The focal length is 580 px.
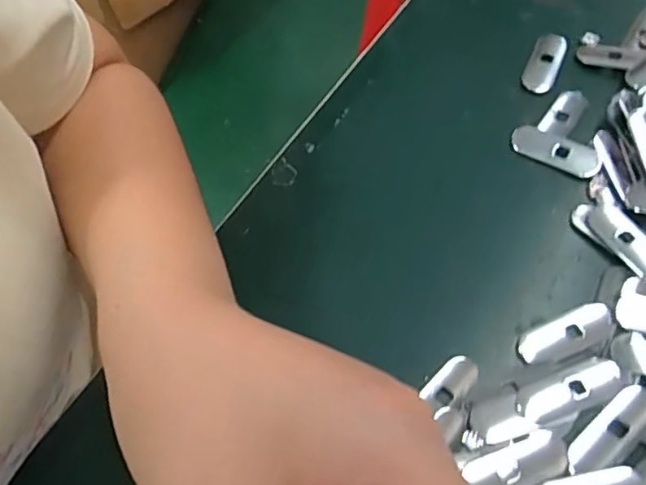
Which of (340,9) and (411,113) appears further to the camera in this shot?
(340,9)

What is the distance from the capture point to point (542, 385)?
0.907ft

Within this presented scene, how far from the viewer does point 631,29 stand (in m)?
0.372

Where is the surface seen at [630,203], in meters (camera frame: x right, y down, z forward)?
(0.168, -0.021, 0.315)

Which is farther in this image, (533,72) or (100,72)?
(533,72)

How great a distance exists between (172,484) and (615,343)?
0.760ft

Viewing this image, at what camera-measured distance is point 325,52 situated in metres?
1.441

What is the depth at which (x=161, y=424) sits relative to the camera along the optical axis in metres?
0.141

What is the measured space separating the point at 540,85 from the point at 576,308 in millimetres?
150

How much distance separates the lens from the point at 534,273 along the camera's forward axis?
310 millimetres

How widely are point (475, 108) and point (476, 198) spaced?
65mm

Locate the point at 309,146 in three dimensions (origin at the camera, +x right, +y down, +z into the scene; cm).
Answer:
(-0.8, -6.0, 35.8)

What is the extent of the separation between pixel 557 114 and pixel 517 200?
0.223ft

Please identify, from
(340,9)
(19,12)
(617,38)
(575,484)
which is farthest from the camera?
(340,9)

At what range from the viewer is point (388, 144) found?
14.14 inches

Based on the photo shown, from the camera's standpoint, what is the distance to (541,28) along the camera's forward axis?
38.5 cm

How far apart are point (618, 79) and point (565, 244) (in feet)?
0.409

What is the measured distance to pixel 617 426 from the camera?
26.1 cm

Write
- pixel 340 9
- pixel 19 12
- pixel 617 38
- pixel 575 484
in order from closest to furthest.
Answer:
1. pixel 19 12
2. pixel 575 484
3. pixel 617 38
4. pixel 340 9

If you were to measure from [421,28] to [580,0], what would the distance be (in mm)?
112

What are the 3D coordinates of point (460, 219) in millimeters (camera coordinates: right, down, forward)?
(79, -13, 332)

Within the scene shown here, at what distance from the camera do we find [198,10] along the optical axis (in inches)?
56.97
